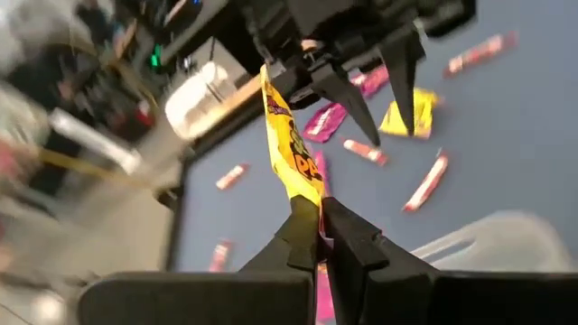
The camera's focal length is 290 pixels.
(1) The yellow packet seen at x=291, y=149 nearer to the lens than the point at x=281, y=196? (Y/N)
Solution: Y.
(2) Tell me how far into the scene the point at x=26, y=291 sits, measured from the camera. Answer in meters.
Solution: Its depth is about 2.728 m.
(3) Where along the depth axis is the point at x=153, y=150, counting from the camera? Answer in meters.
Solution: I'd say 3.613 m.
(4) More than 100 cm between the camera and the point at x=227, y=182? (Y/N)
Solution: N.
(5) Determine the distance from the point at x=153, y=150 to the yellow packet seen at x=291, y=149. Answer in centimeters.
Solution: About 389.5 cm.
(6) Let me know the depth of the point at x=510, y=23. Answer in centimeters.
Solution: Approximately 38.3 cm.
